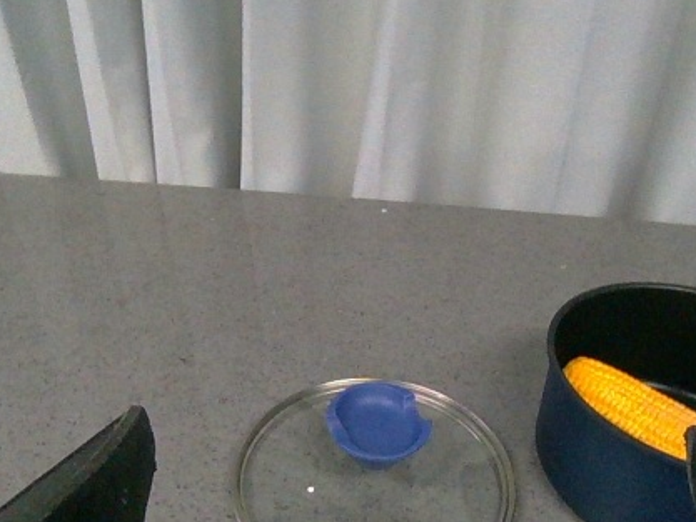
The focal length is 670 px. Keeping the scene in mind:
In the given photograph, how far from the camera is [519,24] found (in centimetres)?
64.0

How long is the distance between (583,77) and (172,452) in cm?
51.5

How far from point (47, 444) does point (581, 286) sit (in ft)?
1.479

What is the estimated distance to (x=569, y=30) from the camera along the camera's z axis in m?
0.629

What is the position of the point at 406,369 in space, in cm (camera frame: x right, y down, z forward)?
(4.4, 8.1, 49.3)

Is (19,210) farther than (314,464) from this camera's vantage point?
Yes

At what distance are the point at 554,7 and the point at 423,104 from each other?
15.3 centimetres

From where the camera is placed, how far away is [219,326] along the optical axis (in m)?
0.542

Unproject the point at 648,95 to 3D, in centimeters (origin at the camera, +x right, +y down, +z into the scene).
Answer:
(30.1, -16.5, 67.1)

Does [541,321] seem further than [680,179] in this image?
No

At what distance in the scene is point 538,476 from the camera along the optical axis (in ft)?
1.322

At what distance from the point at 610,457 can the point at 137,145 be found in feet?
1.995

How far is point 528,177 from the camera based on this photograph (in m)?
0.717

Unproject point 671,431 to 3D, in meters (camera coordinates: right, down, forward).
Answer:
(0.176, 0.092, 0.354)

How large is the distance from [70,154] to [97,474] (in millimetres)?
794

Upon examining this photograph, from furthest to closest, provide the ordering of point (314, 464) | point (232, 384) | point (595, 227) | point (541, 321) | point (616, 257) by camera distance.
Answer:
point (595, 227), point (616, 257), point (541, 321), point (232, 384), point (314, 464)

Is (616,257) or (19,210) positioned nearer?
(616,257)

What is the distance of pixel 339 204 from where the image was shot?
0.753 m

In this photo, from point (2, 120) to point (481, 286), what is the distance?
1.856 ft

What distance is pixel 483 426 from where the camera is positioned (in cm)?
43.7

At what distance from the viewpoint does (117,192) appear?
773mm

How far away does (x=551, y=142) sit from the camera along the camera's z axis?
69.1 centimetres

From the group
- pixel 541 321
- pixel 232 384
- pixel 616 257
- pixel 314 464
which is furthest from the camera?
pixel 616 257
